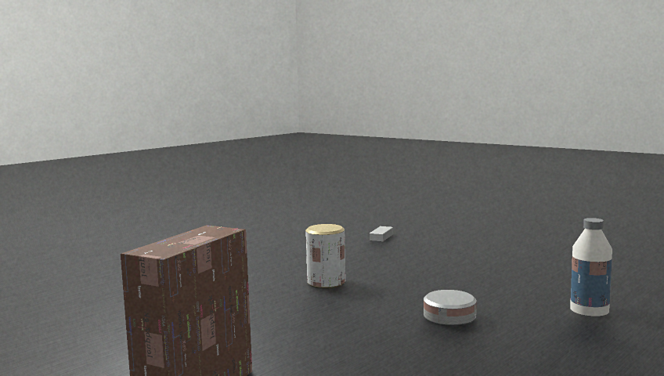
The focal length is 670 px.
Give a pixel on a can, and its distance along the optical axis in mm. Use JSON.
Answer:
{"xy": [326, 255], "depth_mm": 1241}

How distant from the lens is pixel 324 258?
124.2 centimetres

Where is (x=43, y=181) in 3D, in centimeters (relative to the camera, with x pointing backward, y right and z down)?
(-267.0, -115.7, -2.7)

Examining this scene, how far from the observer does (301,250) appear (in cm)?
153.5

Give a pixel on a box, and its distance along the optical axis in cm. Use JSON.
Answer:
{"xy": [189, 305], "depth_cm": 78.2}

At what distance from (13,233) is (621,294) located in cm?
148.7

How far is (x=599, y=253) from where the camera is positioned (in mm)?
1069

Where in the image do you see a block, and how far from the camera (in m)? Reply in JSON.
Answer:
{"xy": [381, 233], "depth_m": 1.592}

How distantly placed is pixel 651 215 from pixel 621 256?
0.47 m

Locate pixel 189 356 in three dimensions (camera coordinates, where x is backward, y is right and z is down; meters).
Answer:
(-0.789, -0.168, 0.200)

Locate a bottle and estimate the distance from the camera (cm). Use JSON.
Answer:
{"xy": [591, 270], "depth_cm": 107.6}

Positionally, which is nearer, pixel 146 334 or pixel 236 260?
pixel 146 334

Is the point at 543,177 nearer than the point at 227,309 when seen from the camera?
No

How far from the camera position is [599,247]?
3.517 ft

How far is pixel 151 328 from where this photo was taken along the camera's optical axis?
76.4cm

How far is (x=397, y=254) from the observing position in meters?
1.48

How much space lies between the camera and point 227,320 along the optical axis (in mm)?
852

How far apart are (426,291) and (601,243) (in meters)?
0.32

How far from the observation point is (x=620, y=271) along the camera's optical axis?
132.2cm

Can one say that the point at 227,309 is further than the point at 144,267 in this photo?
Yes

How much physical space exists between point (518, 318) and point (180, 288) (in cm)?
58.3
